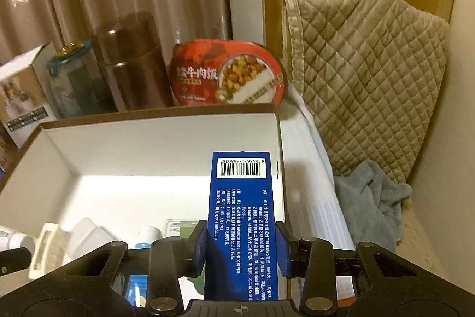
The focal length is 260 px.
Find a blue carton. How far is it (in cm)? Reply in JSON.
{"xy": [240, 241], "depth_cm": 12.4}
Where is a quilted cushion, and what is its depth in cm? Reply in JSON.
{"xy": [364, 57], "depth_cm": 44.5}
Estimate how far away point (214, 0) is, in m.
1.105
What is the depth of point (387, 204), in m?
0.555
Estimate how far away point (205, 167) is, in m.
0.345
